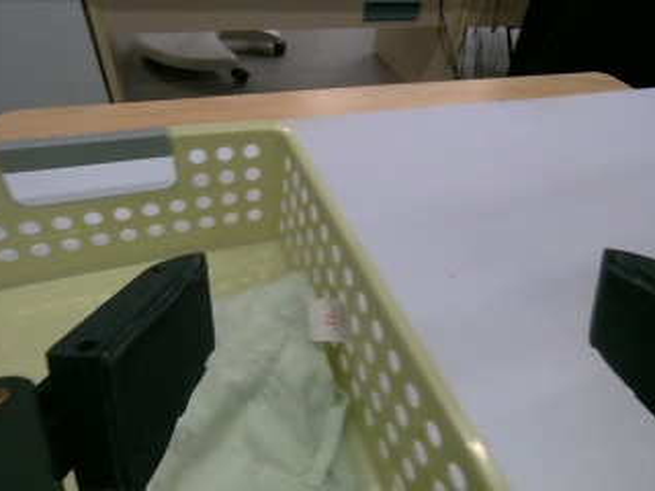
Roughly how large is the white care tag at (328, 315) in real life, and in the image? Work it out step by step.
Physical size ≈ 2.0 cm
Endpoints: (328, 299), (328, 340)
Size in pixels = 340 − 299 = 41 px
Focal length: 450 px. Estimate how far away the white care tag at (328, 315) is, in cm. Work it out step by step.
Depth = focal length × physical size ÷ size in pixels = 450 × 2.0 ÷ 41 = 22.0 cm
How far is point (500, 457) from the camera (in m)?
0.219
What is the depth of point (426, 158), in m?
0.406
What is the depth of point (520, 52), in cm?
153.3
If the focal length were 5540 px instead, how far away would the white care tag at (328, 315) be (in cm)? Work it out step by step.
Depth = focal length × physical size ÷ size in pixels = 5540 × 2.0 ÷ 41 = 270.2 cm
